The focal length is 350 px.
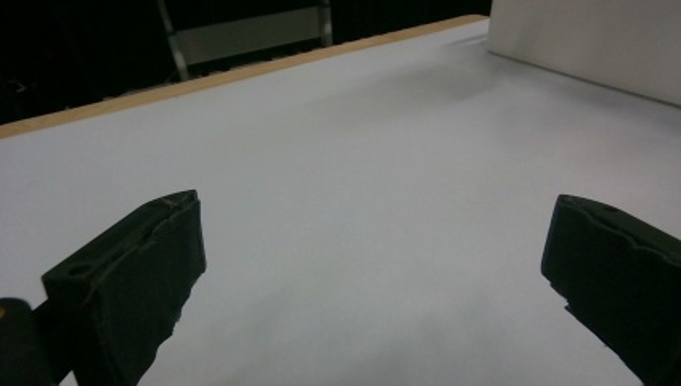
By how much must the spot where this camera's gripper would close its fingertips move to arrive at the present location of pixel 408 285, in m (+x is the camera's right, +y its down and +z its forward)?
(0.027, 0.041, 0.072)

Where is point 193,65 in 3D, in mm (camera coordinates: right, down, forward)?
(-689, -602, 1626)

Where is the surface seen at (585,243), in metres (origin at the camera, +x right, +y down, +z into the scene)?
(0.054, 0.011, 0.076)

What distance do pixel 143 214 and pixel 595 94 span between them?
1.394ft

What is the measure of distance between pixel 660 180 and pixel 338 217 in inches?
9.02

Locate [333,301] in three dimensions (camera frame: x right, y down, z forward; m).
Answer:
(-0.004, 0.055, 0.179)

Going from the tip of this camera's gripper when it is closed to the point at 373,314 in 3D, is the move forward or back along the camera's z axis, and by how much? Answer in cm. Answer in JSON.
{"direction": "forward", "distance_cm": 5.9}

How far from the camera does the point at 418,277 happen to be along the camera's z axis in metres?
0.189

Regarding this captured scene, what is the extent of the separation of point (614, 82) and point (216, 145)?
0.398m

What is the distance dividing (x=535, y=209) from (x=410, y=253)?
0.304 ft

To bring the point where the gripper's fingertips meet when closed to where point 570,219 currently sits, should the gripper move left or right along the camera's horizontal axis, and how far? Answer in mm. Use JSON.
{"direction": "right", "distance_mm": 43}

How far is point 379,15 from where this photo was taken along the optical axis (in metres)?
1.991

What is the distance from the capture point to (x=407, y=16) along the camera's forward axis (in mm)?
2097

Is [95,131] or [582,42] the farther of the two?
[582,42]

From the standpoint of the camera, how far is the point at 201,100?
378mm

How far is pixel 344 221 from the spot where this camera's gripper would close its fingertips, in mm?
111

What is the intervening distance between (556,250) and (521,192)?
0.566 feet

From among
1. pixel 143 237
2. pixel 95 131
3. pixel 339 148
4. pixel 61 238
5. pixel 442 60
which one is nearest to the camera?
pixel 143 237

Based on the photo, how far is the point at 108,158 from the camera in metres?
0.293

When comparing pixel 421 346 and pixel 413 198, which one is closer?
pixel 421 346

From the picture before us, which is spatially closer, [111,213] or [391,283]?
[391,283]

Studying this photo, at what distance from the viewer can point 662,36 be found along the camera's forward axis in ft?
1.014

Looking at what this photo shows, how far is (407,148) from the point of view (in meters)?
0.287

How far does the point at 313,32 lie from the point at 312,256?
186.9 centimetres

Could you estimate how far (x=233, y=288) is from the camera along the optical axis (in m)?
0.187

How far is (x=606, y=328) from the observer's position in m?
0.073

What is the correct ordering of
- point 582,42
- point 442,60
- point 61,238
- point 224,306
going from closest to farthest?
point 224,306 < point 61,238 < point 582,42 < point 442,60
